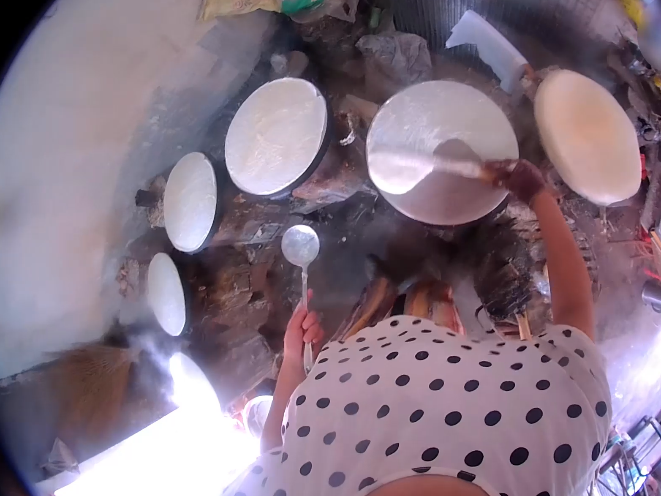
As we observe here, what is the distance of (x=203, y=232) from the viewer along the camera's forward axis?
83.6 cm

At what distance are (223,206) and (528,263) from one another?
0.96m

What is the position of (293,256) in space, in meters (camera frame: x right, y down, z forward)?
(-0.090, 0.021, 0.622)

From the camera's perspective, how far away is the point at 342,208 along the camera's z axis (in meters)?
1.51

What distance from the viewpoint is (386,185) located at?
58.7 cm

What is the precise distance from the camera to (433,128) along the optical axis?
53.0 centimetres

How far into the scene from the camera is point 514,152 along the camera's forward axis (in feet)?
1.49

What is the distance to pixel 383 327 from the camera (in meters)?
0.43

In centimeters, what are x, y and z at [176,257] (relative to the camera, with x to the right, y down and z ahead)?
(-70.8, 3.6, 103.4)

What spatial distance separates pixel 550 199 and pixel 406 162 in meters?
0.33

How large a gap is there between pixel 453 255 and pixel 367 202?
55.6cm

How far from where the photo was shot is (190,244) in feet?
2.85

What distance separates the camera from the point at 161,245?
1.37 metres

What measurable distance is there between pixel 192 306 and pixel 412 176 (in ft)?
3.35

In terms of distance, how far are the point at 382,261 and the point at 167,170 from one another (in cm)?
135.2

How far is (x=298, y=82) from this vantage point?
0.66m

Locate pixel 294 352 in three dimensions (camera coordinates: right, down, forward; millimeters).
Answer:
(-71, 196, 459)
